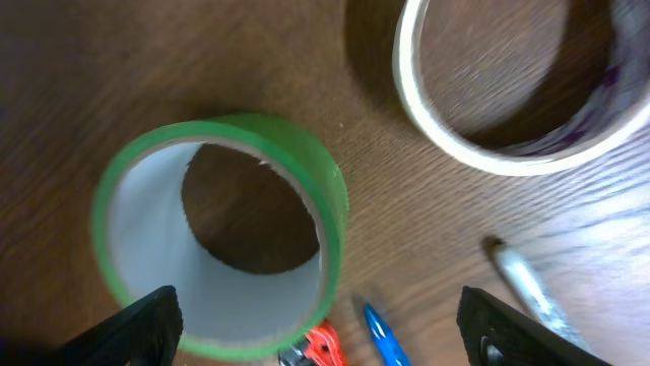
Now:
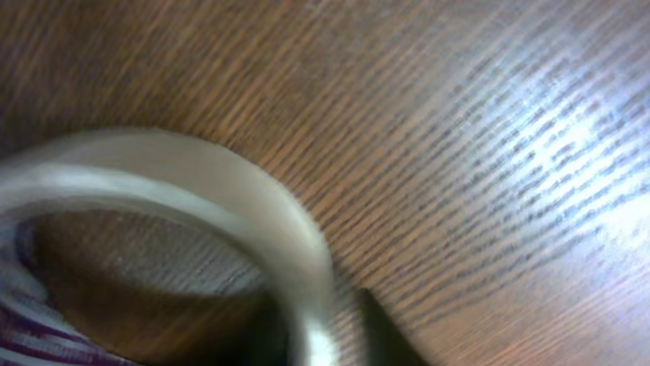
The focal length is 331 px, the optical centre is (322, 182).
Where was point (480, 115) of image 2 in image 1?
out of view
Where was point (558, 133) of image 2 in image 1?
out of view
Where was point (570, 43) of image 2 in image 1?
out of view
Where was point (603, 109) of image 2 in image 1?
out of view
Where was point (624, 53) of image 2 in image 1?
out of view
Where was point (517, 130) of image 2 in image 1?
out of view
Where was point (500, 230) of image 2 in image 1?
out of view
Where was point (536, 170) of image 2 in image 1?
out of view
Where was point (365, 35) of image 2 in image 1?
out of view
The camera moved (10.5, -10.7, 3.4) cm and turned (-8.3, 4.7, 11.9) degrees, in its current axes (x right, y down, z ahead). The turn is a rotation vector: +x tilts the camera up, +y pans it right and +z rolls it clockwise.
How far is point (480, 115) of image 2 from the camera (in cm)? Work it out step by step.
Match in image 1: out of view, so can't triangulate
Estimated depth ≈ 7.8 cm
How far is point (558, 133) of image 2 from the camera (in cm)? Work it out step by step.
Match in image 1: out of view, so can't triangulate
Estimated depth ≈ 8.1 cm
